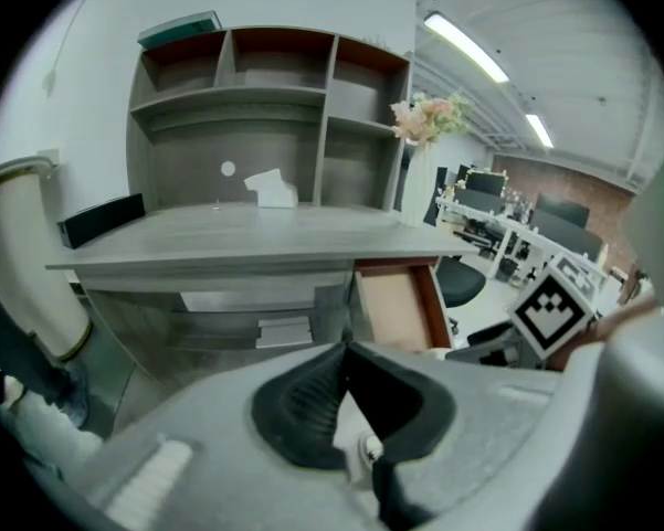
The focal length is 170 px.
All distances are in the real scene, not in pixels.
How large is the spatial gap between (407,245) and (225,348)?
646 mm

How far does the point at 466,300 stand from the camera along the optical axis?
63.7 centimetres

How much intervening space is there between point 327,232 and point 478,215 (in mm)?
2488

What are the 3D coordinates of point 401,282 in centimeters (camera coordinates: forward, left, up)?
(37.6, -16.5, -4.0)

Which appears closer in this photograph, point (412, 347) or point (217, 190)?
point (412, 347)

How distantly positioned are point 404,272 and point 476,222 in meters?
4.089

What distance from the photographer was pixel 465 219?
224.3 cm

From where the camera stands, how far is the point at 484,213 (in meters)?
1.598

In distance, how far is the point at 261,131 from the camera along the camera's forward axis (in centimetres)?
43.2

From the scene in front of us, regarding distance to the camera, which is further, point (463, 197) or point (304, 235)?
point (463, 197)

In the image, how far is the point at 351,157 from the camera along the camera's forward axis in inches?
21.21

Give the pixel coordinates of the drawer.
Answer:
[396, 308]

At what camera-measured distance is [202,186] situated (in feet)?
1.529

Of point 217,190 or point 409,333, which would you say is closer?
point 409,333

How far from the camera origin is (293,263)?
0.818ft

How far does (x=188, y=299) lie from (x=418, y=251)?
89.0 centimetres

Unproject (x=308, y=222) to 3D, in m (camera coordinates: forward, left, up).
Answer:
(0.327, 0.047, 0.086)

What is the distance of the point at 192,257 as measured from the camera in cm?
16.9
